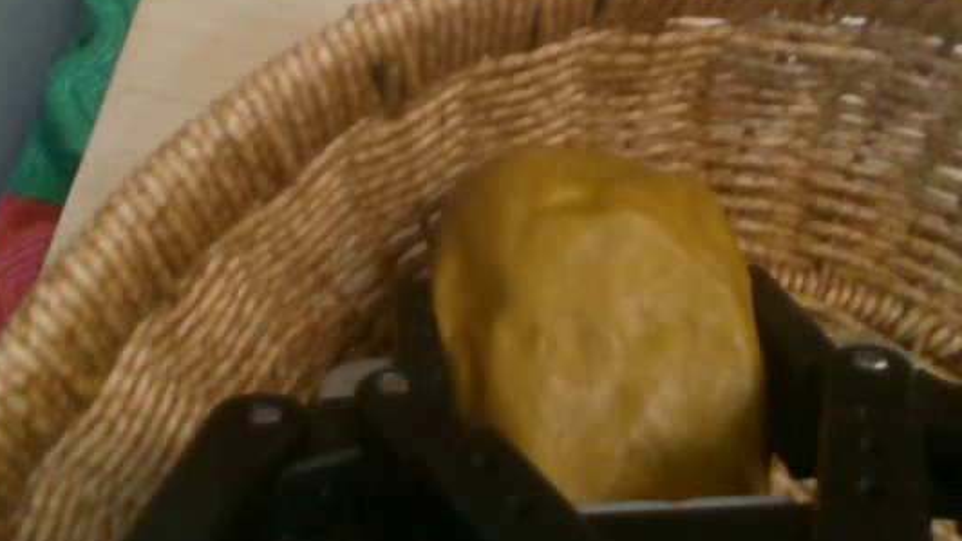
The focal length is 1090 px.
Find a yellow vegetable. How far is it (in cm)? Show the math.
Position in the image: (599, 330)
Opposite edges: (440, 334), (752, 313)
Size in the image = sqrt((752 - 440)^2 + (334 - 313)^2) = 313 px
Physical size: about 4.7 cm
Distance = focal length * physical size / size in the image = 1090 * 4.7 / 313 = 16.4 cm
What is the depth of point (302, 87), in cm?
17.6
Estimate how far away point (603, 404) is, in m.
0.153
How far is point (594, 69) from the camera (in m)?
0.206
